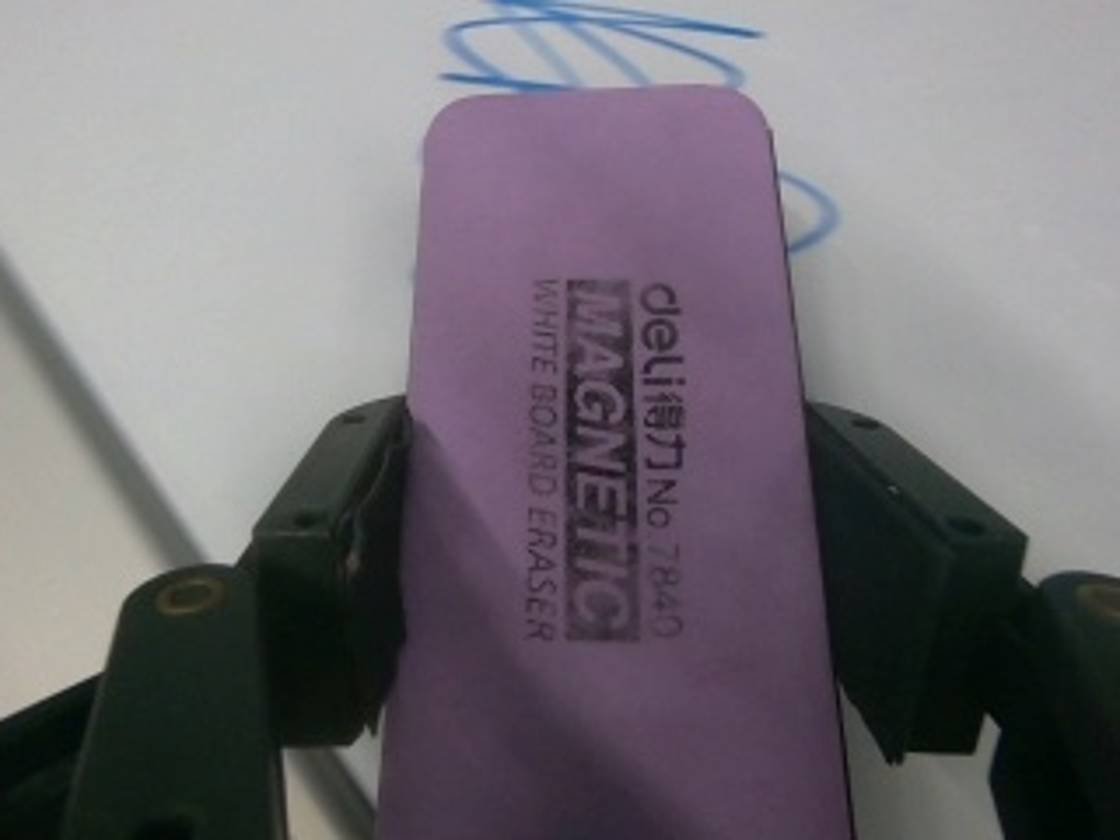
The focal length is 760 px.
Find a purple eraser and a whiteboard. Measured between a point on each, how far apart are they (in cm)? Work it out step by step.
Purple eraser: pixel (614, 708), depth ≈ 7.9 cm
Whiteboard: pixel (173, 145), depth ≈ 15.1 cm
Difference in the image plane ≈ 11.6 cm
Depth difference = 15.1 − 7.9 = 7.2 cm
Total distance = √(difference in the image plane² + depth difference²) = √(11.6² + 7.2²) = 13.7 cm
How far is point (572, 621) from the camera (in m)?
0.08
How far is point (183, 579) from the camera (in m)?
0.07
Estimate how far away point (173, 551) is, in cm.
12.3
